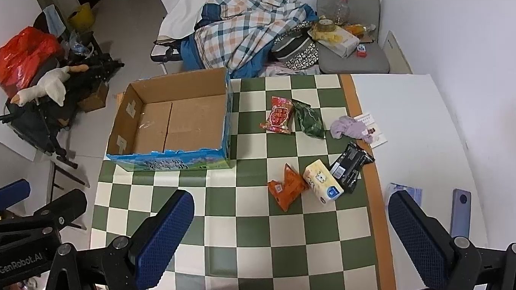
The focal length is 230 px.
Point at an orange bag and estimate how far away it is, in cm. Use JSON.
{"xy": [287, 188], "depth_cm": 51.7}
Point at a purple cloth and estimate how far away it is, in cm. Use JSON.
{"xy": [347, 127], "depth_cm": 61.1}
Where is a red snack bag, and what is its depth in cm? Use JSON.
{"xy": [279, 115], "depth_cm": 63.6}
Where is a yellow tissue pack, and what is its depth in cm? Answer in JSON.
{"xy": [322, 181], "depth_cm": 50.9}
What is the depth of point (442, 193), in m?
0.551
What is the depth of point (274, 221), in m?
0.519
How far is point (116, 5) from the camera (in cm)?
260.1
